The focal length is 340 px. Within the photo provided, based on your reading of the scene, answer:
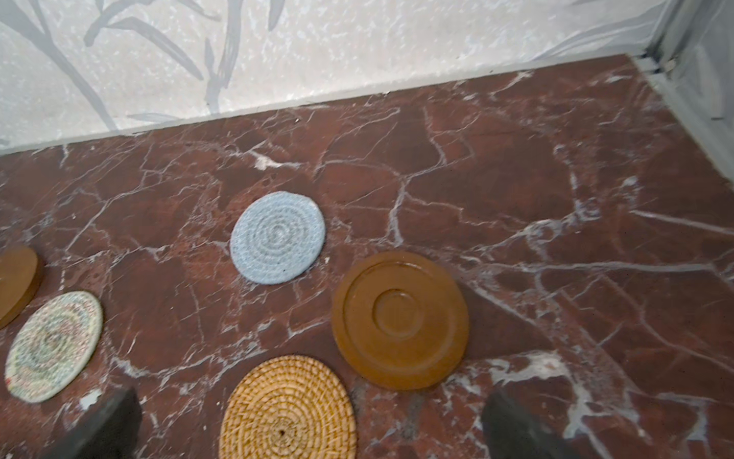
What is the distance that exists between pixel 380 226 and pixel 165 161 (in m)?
0.330

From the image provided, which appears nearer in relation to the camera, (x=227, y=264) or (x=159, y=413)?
(x=159, y=413)

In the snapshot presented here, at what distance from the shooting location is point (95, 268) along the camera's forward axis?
1.200ft

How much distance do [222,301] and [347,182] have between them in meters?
0.180

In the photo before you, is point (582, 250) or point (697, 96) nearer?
point (582, 250)

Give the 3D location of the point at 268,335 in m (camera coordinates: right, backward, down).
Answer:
(-0.090, -0.307, 0.089)

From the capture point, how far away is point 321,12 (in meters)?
0.428

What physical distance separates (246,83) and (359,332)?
39.4cm

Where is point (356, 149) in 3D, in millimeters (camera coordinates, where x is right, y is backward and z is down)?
(-16, -419, -91)

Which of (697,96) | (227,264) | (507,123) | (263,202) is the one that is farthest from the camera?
(697,96)

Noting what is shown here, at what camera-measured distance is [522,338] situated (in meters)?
0.292

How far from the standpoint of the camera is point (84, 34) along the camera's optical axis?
0.420 meters

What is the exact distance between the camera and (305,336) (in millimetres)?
305

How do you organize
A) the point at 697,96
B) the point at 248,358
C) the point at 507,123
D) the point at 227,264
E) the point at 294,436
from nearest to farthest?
the point at 294,436 → the point at 248,358 → the point at 227,264 → the point at 507,123 → the point at 697,96

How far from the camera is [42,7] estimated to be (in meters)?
0.387

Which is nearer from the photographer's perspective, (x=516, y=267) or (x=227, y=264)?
(x=516, y=267)

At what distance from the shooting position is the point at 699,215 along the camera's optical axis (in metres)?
0.334

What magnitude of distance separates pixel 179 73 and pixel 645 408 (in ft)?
1.988

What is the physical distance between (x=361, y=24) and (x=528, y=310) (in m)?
0.366

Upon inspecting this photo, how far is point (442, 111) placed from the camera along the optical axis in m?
0.437

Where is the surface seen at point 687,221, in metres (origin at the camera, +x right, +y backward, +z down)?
(0.254, -0.332, -0.008)

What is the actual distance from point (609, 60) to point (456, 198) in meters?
0.255

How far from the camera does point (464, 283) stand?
1.044ft
